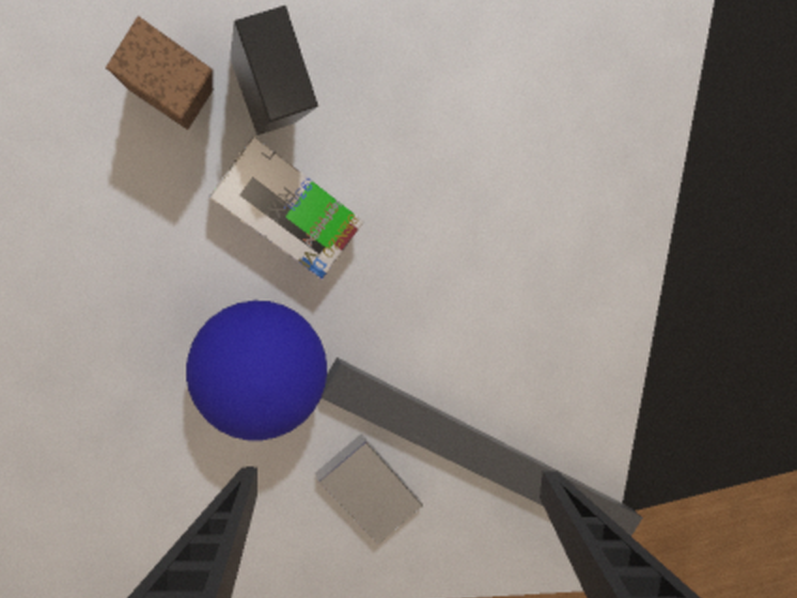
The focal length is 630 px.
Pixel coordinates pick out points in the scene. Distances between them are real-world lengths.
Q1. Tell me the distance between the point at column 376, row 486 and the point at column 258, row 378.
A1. 120mm.

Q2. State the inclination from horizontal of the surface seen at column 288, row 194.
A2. 0 deg.

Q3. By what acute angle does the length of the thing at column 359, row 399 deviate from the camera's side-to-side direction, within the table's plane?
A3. 31 deg.

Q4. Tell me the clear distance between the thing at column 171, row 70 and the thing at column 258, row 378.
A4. 83mm.

